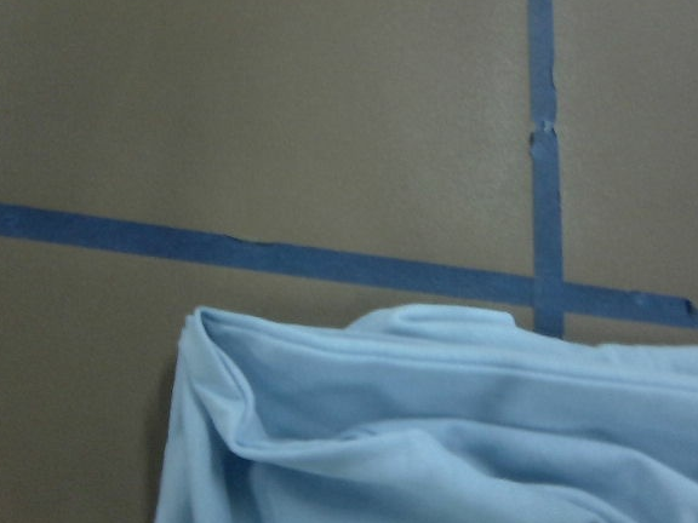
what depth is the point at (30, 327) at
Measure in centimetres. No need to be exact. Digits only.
16

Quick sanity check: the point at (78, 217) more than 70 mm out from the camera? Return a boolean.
True

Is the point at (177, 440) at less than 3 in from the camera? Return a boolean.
False

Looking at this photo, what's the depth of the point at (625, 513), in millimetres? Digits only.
156

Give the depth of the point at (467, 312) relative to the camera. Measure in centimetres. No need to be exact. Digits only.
17

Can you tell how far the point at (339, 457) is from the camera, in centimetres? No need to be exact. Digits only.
15

